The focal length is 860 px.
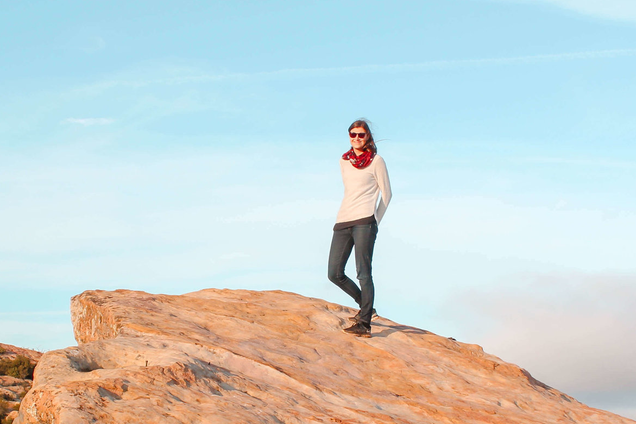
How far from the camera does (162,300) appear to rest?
38.9 ft

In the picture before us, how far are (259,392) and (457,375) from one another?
3.26 m

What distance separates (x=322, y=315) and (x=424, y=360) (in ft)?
5.85

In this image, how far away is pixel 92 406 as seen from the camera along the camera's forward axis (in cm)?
702

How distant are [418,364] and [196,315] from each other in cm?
291

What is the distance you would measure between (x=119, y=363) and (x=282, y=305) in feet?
12.6

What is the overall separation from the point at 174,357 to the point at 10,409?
59.0 feet

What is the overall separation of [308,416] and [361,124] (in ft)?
15.8

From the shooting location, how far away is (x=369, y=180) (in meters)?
11.6

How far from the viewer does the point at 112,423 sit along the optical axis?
6.86 m

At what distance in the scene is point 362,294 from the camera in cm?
1164

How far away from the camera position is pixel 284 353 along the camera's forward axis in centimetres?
1001

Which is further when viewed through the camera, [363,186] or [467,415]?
[363,186]

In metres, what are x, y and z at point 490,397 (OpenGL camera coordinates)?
(2.05, -2.23, -10.26)

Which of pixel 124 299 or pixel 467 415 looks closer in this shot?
pixel 467 415

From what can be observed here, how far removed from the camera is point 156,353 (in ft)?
29.6

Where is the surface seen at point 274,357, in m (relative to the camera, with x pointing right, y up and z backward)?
(-0.51, -1.67, -9.71)

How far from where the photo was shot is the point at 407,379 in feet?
33.4

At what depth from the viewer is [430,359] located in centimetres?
1112

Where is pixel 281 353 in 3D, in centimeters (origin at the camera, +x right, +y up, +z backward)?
(-43, -167, -997)
